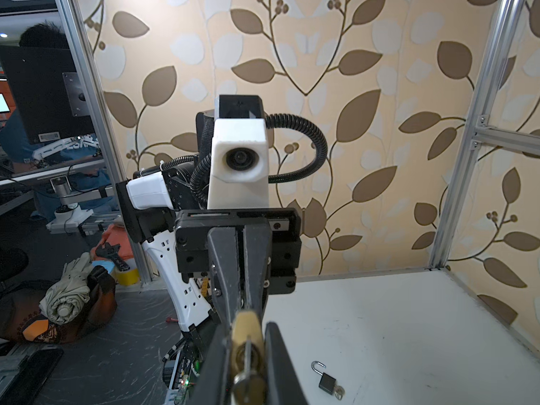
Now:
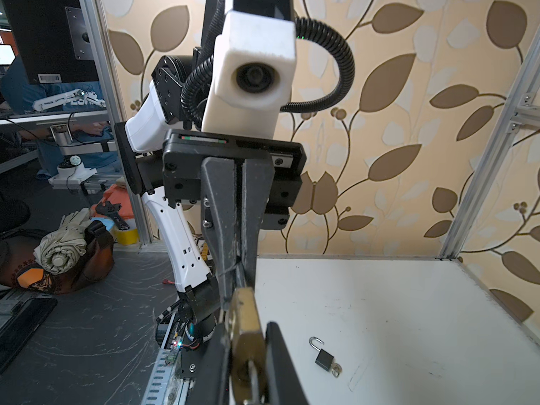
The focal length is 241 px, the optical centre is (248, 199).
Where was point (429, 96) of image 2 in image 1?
[398, 124]
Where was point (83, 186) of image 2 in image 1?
[81, 229]
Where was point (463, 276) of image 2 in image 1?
[451, 284]
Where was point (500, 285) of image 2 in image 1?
[486, 290]
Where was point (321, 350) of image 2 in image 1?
[323, 374]
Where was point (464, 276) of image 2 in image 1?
[452, 285]
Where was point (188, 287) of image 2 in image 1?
[192, 326]
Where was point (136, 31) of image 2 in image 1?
[128, 91]
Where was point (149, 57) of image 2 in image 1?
[142, 112]
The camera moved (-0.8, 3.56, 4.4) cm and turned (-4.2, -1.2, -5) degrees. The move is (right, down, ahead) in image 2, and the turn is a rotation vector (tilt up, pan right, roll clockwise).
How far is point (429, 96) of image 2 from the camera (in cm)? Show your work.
Same point in image 1: (398, 124)
Lens distortion: small, but non-square pixels can throw off triangulation
Depth by eye ~ 61.7 cm
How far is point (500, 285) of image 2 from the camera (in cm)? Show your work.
Same point in image 1: (486, 290)
Lens distortion: small, but non-square pixels can throw off triangulation
Depth by eye ~ 65.2 cm
